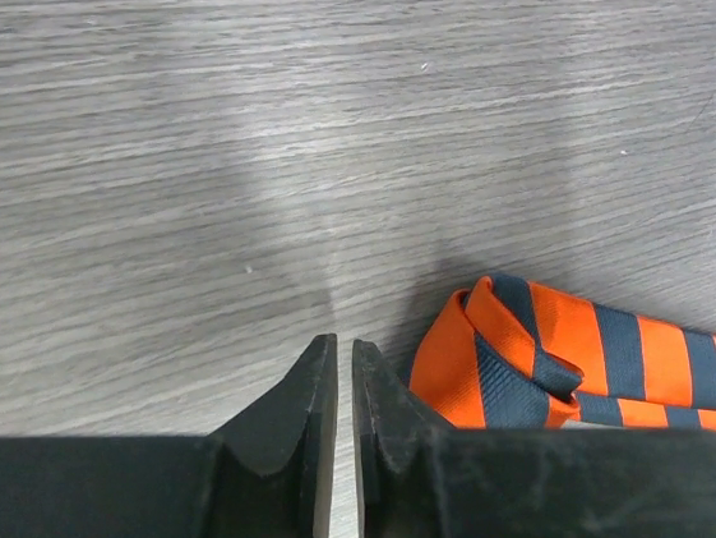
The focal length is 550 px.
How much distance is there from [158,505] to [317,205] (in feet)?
0.43

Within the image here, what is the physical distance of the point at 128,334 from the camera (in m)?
0.15

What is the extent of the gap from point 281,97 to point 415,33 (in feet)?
0.14

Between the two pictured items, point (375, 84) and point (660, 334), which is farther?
point (660, 334)

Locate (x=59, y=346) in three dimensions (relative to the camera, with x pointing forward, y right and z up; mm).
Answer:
(142, -78, -20)

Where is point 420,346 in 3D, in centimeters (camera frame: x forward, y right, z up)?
(17.5, 2.0, -2.5)

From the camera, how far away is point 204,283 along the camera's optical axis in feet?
0.50

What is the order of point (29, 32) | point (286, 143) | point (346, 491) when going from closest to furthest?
point (29, 32)
point (286, 143)
point (346, 491)

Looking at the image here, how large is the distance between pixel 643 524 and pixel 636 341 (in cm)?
20.4

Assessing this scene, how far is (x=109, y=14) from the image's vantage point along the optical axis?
0.419 feet

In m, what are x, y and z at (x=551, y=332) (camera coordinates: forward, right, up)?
(0.193, 0.068, -0.022)

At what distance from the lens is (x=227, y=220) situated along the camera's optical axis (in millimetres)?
151

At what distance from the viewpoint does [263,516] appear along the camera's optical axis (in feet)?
0.16

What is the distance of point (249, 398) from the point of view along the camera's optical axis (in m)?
0.17

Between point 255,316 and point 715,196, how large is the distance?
19.4cm

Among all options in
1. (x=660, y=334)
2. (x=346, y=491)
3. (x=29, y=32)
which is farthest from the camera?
(x=660, y=334)

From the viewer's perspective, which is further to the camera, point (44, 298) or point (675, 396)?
point (675, 396)

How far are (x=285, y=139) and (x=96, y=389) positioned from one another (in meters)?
0.09

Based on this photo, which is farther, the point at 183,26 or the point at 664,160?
the point at 664,160

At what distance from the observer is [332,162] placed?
159mm

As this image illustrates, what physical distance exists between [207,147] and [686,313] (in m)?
0.21

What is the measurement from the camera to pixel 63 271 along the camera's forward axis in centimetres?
13.8

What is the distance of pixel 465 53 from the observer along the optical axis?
0.545 feet
